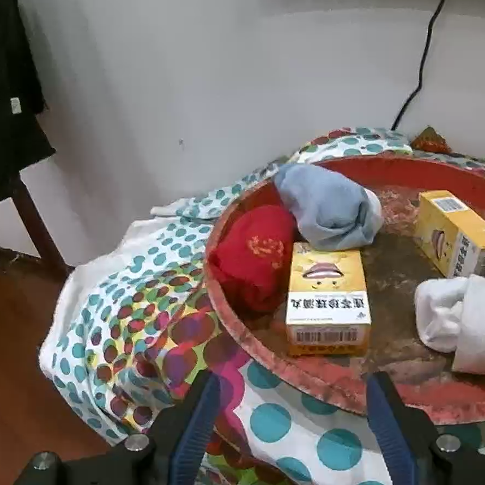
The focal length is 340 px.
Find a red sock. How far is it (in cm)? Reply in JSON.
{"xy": [254, 255], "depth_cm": 21.8}
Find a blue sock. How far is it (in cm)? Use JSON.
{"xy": [331, 211], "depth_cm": 23.0}
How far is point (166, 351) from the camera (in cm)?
22.9
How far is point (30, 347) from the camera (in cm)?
108.5
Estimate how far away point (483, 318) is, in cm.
16.7
